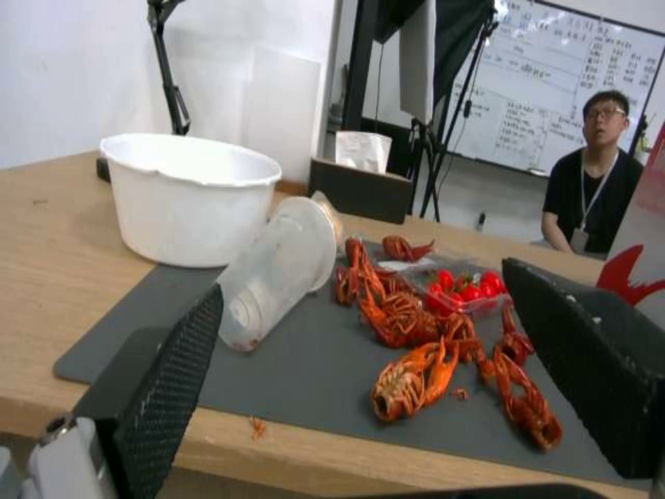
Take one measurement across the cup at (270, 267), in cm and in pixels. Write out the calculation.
Physical size ~ 7.5 cm
Edges: (246, 246), (304, 296)
Size in pixels = sqrt((304 - 246)**2 + (296 - 246)**2) = 77 px
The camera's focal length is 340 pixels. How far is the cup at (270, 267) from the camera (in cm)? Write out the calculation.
Depth = focal length * physical size / size in pixels = 340 * 7.5 / 77 = 33.1 cm
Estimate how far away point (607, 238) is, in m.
1.829
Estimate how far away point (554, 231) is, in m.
1.928
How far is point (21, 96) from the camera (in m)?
0.782
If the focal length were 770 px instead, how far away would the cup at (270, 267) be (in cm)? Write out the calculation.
Depth = focal length * physical size / size in pixels = 770 * 7.5 / 77 = 75.0 cm
